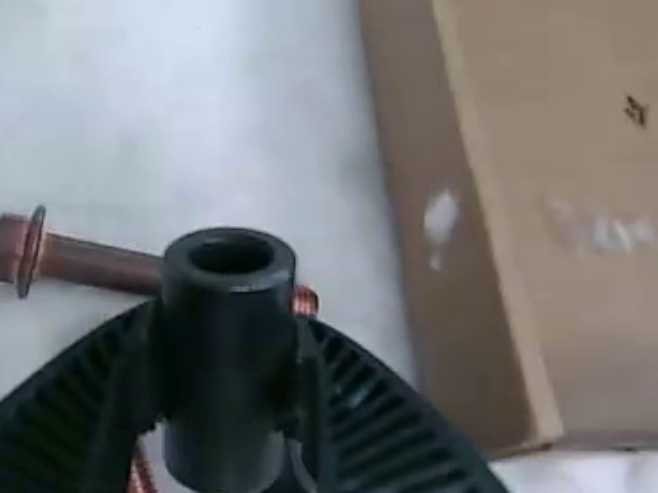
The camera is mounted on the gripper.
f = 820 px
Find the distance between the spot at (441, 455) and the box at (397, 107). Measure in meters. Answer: 0.126 meters
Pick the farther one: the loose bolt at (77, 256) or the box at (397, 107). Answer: the box
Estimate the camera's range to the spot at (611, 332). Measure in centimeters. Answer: 21.9 centimeters
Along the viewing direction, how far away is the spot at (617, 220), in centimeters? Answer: 23.1 centimeters
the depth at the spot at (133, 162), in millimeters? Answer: 193 millimeters
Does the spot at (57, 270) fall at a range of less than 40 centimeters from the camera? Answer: yes
